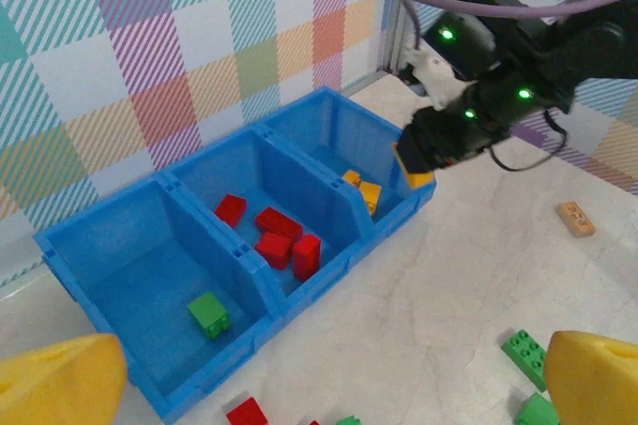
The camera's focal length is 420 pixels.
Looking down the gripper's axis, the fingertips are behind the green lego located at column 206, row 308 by 31.7 cm.
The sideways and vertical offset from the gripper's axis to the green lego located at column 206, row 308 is 14.6 cm left and 26.1 cm down.
